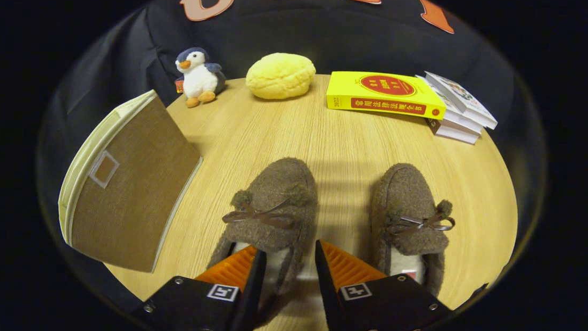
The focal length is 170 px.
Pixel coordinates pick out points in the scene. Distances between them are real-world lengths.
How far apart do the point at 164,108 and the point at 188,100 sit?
0.998ft

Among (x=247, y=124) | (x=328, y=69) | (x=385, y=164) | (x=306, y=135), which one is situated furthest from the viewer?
(x=328, y=69)

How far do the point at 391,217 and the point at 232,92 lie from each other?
54.4 centimetres

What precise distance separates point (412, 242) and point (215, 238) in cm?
23.8

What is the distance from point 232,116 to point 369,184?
1.114 feet

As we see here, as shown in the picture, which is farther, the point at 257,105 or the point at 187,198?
the point at 257,105

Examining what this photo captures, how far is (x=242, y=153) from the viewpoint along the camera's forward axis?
30.3cm

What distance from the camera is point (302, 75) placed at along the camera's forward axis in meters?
0.336

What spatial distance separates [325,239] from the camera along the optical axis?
0.192m

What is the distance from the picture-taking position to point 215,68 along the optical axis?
0.385 metres

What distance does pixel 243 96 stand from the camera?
44.0 centimetres

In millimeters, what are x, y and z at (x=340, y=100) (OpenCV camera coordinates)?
(94, -152, 322)

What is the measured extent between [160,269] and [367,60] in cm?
78.6

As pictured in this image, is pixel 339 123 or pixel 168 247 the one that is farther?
pixel 339 123

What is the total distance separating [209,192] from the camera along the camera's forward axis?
10.20 inches

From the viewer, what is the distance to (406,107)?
279 millimetres

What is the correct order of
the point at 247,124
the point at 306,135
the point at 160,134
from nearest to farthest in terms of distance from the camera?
the point at 160,134 → the point at 306,135 → the point at 247,124

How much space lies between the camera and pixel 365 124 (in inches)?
11.95

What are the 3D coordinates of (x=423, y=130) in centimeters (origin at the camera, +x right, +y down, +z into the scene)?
(27.0, -8.9, 28.4)

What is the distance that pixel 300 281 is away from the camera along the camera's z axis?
6.12 inches

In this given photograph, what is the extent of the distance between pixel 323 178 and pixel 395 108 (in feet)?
0.748

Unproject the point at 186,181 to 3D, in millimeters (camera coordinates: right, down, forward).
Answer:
(-190, 31, 267)

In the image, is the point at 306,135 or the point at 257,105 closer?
the point at 306,135
